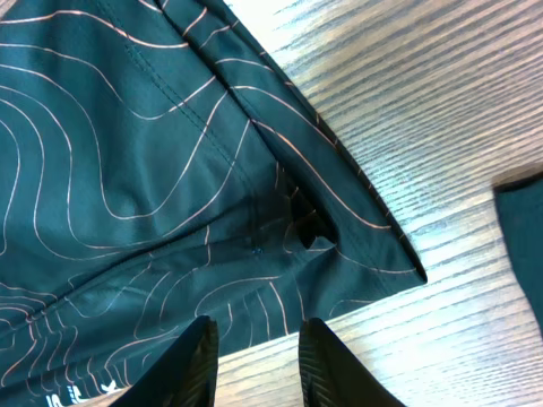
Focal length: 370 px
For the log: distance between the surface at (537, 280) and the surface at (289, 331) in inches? 5.1 inches
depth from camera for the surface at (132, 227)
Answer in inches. 6.8 inches
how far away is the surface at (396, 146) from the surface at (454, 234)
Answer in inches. 2.2 inches
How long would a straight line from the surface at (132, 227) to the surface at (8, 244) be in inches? 2.8 inches
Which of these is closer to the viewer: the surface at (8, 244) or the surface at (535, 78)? the surface at (535, 78)
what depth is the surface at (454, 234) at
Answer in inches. 7.2 inches
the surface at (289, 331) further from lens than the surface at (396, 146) yes
